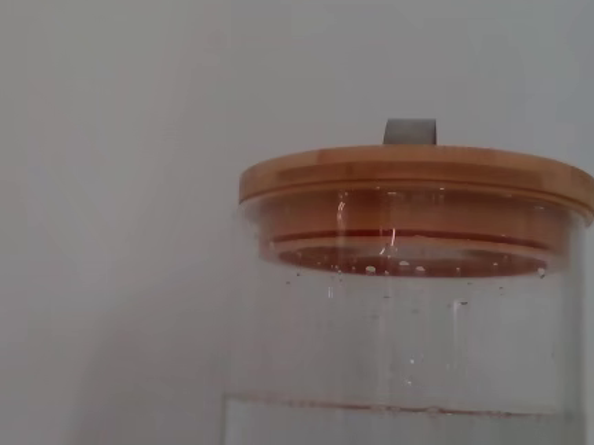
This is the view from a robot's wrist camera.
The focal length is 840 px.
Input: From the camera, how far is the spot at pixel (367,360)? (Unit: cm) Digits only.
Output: 29.0
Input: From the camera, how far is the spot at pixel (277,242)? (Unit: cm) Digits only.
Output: 31.9
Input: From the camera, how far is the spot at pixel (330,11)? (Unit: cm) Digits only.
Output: 48.0
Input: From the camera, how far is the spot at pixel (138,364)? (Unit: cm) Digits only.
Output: 41.3
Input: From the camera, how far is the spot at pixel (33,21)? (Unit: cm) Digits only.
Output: 44.2
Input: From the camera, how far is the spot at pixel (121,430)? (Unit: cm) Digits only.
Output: 40.5
